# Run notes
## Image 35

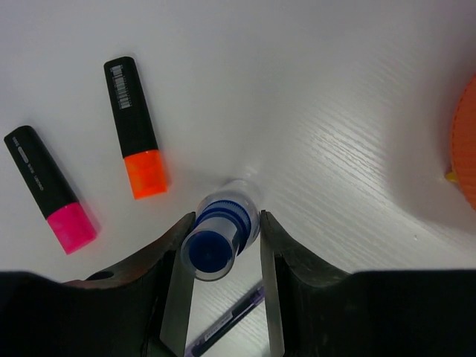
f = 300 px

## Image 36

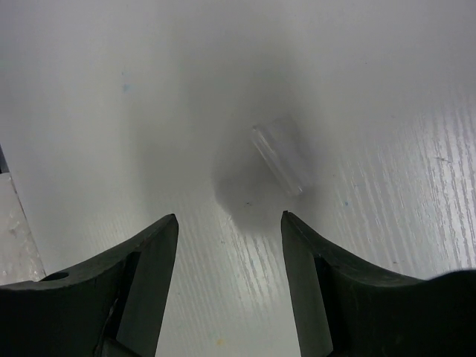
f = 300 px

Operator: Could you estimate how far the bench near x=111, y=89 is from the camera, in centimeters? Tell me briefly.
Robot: Close to 19.0 centimetres.
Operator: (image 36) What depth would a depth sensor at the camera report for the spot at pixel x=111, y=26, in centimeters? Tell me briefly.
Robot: Estimated at 18.2 centimetres.
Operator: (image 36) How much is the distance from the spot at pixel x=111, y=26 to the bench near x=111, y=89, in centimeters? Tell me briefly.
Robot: I get 3.8 centimetres.
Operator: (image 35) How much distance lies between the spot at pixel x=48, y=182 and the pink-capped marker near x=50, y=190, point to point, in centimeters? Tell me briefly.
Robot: Straight line: 0.7 centimetres.
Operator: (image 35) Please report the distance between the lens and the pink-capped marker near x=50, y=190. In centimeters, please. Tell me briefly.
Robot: 22.0 centimetres from the camera.
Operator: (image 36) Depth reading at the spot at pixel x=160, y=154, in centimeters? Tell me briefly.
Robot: Estimated at 18.5 centimetres.
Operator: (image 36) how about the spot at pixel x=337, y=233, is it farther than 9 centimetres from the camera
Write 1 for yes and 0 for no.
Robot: 1
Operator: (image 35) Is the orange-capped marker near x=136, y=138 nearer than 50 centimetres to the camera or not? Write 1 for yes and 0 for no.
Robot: 1
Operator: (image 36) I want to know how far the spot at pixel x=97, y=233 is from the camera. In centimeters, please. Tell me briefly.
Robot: Depth: 21.8 centimetres.
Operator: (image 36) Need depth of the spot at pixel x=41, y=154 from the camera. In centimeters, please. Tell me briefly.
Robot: That's 22.4 centimetres.
